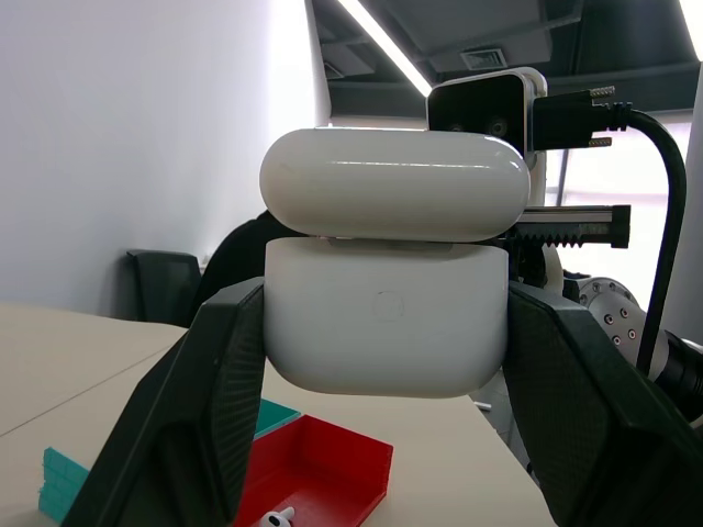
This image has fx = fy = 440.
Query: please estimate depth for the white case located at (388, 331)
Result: 0.084m
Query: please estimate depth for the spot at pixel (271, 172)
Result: 0.080m
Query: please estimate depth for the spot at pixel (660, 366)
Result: 0.275m
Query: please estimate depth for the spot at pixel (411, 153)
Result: 0.078m
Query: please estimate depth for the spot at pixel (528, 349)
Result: 0.080m
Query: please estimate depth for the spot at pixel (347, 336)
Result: 0.085m
